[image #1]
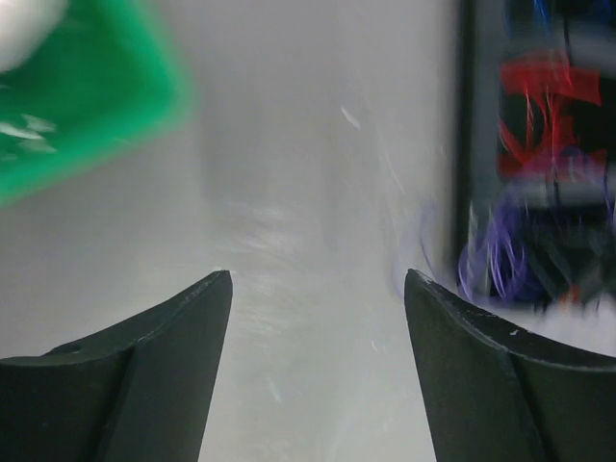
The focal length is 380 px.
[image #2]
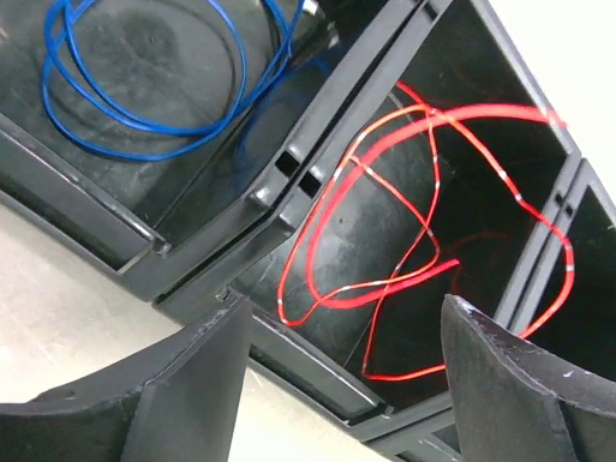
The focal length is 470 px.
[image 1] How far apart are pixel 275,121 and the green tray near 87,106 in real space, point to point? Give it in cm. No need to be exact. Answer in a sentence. The distance from pixel 275,121 to the green tray near 87,106 is 12 cm.
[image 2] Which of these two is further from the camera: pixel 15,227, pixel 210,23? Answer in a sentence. Ranking pixel 15,227 and pixel 210,23 by depth, the farther comes out as pixel 210,23.
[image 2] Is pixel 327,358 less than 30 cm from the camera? yep
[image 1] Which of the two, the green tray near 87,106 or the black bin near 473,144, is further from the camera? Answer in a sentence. Between the black bin near 473,144 and the green tray near 87,106, the one that lies farther from the camera is the black bin.
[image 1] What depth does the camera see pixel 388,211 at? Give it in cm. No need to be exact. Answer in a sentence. Seen from the camera, pixel 388,211 lies at a depth of 34 cm.
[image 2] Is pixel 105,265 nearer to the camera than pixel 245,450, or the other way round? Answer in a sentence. Pixel 245,450 and pixel 105,265 differ in depth, and the closer of them is pixel 105,265.
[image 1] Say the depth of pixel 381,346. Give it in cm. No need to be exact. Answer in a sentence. The photo places pixel 381,346 at a depth of 36 cm.
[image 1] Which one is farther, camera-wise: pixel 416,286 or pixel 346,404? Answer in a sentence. Between pixel 416,286 and pixel 346,404, the one lying at greater depth is pixel 346,404.
